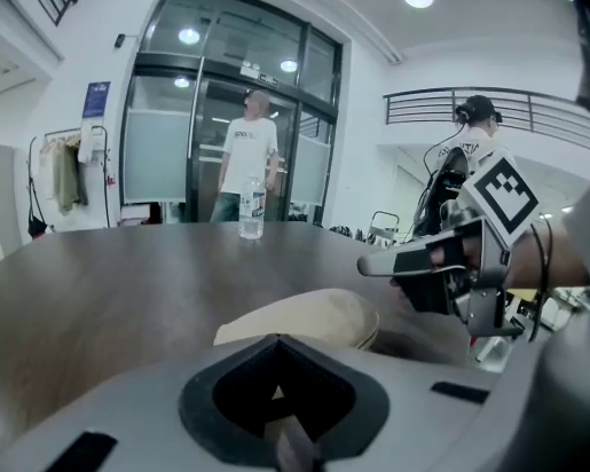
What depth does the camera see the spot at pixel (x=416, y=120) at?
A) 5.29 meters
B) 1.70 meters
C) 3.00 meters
C
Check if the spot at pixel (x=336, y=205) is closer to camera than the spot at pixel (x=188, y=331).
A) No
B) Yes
A
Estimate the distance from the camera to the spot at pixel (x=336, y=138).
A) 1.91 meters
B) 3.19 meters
B
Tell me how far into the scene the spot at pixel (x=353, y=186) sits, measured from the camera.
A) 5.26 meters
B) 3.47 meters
B
